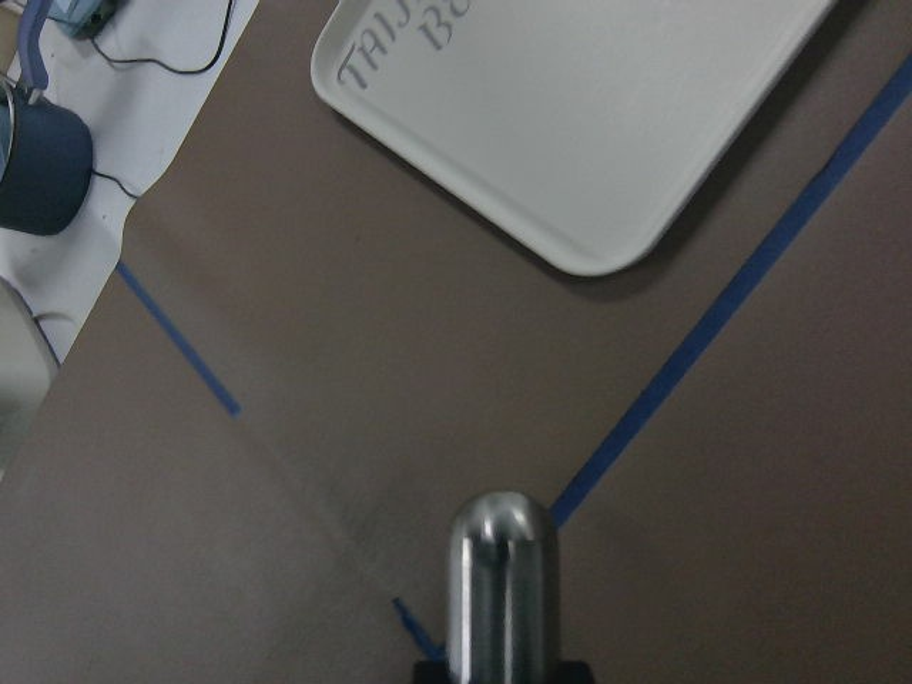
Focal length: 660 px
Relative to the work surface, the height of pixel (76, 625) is 0 centimeters.
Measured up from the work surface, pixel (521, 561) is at 17 centimeters.
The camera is 30 centimeters above the work surface.
